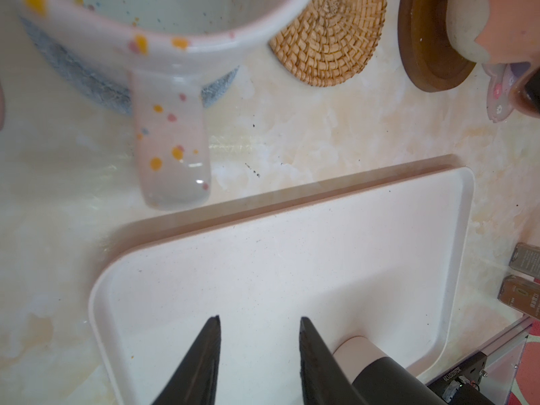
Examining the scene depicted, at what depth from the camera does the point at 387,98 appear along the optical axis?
201mm

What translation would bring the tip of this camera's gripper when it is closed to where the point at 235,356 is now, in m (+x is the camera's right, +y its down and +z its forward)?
(-0.026, 0.074, 0.097)

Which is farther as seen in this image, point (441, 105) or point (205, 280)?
point (441, 105)

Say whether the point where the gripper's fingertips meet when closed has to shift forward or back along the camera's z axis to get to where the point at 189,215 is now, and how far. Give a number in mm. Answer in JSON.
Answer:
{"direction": "forward", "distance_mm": 55}

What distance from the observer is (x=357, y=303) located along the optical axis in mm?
248

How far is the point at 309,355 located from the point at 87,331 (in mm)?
148

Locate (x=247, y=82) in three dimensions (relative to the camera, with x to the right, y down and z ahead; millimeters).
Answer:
(-15, -74, 147)

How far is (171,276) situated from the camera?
153 mm

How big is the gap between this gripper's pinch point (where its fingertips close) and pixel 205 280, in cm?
8.2

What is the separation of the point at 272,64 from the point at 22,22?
12.7 centimetres

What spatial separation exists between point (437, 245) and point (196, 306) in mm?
286

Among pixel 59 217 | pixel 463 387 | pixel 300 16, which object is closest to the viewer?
pixel 59 217

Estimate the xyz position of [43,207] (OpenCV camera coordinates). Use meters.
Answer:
(-0.122, 0.003, 0.116)

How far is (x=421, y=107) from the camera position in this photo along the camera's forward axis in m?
0.223

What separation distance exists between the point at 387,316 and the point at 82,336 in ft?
0.977

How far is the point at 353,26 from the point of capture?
0.165 meters

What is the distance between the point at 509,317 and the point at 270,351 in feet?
1.784

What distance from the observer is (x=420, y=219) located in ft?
0.844

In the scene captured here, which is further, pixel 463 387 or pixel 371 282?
pixel 463 387

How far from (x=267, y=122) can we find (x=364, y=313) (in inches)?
8.70

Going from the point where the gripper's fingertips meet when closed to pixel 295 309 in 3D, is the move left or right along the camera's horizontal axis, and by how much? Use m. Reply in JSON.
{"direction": "right", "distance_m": 0.027}

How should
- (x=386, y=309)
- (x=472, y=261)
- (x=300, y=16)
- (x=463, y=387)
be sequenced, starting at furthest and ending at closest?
(x=463, y=387)
(x=472, y=261)
(x=386, y=309)
(x=300, y=16)

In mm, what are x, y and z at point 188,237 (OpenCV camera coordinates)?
(-54, 21, 149)

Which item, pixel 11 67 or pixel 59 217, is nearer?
pixel 11 67

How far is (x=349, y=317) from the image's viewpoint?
24.7 centimetres

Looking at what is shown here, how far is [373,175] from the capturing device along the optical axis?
217mm

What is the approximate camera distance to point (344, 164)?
19.8cm
